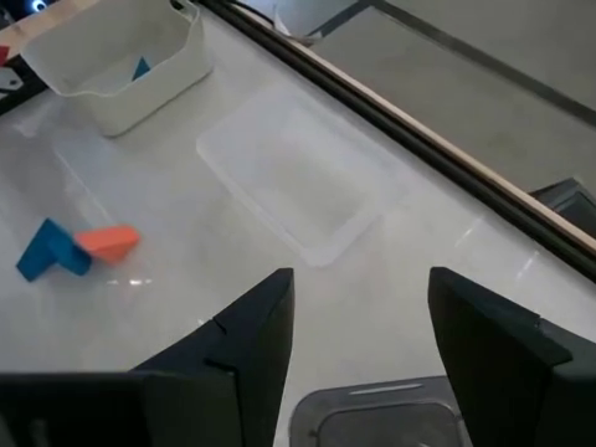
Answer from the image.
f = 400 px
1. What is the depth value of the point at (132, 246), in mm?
453 mm.
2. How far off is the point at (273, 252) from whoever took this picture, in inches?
16.9 in.
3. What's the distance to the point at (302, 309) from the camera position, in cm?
39.5 cm.
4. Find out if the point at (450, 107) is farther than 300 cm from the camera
Nope.
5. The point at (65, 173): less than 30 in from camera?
Yep.
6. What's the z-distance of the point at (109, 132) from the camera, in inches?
20.7 in.
